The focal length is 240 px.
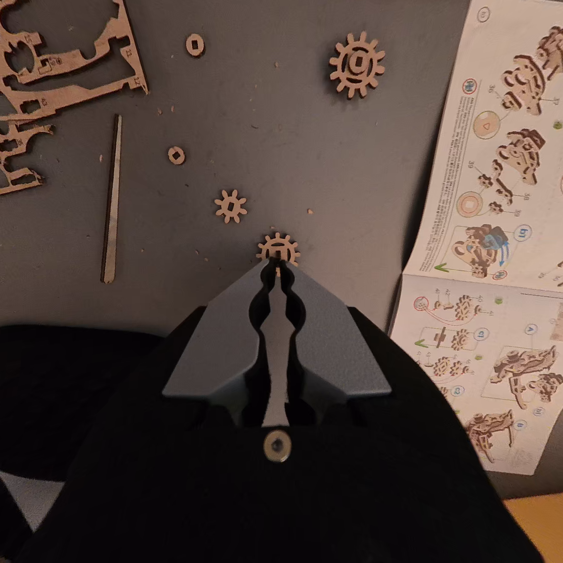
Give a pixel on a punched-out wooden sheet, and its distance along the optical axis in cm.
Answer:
(71, 62), 13.2 cm

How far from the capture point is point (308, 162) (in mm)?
146

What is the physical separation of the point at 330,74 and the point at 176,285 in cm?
15.8

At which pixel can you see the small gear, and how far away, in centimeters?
[230, 206], 15.3 centimeters

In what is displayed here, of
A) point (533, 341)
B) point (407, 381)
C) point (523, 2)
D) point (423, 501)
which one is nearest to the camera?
point (423, 501)

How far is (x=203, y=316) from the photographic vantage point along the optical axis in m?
0.090

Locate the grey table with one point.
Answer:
[274, 137]

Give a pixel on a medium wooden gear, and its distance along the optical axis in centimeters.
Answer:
(278, 247), 15.7 centimeters

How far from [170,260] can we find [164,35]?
128 mm

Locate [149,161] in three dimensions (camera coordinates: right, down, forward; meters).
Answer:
(-0.083, -0.075, 0.148)

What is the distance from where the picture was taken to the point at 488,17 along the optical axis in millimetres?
126

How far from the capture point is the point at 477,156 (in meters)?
0.139

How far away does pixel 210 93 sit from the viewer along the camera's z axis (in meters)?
0.139

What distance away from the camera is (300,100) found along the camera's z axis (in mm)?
138

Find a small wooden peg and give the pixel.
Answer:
(278, 271)

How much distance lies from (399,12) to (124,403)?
0.216 meters

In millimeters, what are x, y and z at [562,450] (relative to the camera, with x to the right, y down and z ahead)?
(225, 135, 189)

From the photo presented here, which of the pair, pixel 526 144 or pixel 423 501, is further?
pixel 526 144

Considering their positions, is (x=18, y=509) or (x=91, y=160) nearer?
(x=91, y=160)

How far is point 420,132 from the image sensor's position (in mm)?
141

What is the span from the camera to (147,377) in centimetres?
6.8

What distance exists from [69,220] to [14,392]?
12.8 cm

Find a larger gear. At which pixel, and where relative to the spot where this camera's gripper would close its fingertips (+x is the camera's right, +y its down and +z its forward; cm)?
[357,65], offset (4.2, -10.2, -2.7)
